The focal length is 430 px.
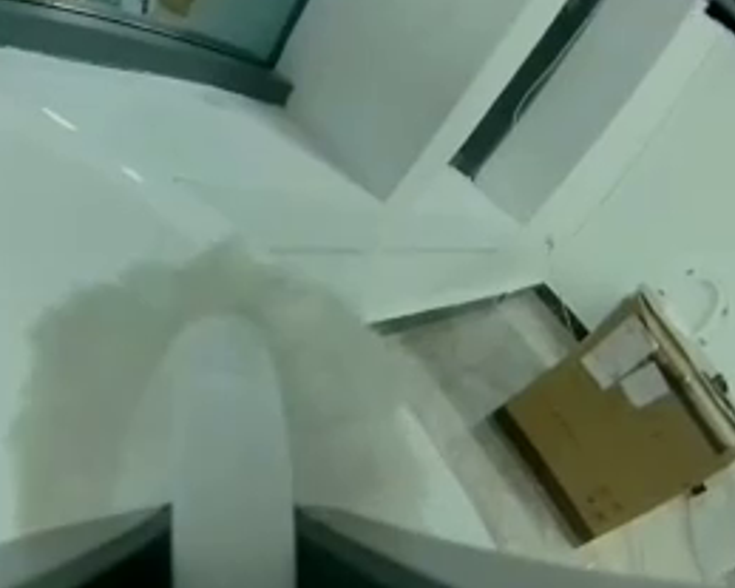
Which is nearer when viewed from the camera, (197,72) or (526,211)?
(197,72)

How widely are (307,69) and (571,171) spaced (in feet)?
2.953

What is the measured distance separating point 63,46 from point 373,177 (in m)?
0.480

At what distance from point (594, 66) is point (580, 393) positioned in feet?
2.980

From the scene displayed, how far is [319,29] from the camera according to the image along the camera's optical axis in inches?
26.28

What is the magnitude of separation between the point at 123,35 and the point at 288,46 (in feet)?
1.049

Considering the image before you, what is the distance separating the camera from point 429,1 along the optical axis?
0.565 meters

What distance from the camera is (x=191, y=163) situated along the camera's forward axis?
415 mm

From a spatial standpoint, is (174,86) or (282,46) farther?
(282,46)

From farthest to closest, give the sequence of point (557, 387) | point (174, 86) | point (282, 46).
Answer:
point (557, 387)
point (282, 46)
point (174, 86)

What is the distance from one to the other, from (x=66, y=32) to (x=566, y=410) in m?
1.410

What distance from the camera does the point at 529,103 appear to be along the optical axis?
1273mm

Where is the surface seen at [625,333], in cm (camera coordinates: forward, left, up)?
(112.2, -68.5, -10.1)

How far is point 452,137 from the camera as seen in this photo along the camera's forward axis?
2.089 ft

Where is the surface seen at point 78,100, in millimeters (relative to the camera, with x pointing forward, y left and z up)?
(371, 304, 220)

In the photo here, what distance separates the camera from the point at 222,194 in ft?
1.375

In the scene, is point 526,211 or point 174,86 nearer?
point 174,86

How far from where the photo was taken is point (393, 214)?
2.288 ft

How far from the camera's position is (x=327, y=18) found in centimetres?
65.4

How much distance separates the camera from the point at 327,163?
64.4cm

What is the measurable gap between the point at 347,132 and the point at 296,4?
10.62 inches

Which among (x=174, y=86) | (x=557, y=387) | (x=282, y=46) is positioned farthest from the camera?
(x=557, y=387)

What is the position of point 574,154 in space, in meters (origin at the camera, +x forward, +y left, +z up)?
(1.244, -0.619, 0.396)
